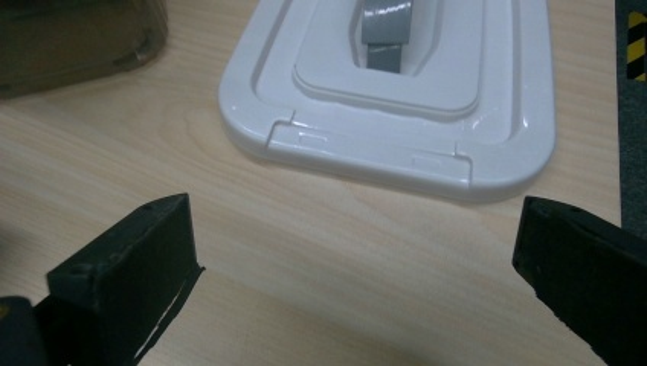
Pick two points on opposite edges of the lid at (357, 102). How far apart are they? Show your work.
Physical span ≈ 16.4 cm
Edges: (220, 102), (553, 102)
Apparent span = 553 - 220 = 333 px
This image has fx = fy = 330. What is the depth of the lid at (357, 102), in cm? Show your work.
Depth = focal length × physical span / apparent span = 330 × 16.4 / 333 = 16.3 cm
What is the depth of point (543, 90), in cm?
16.5
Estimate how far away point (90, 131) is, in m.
0.175
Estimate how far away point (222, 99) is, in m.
0.165
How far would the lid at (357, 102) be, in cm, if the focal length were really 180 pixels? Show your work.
Depth = focal length × physical span / apparent span = 180 × 16.4 / 333 = 8.9 cm
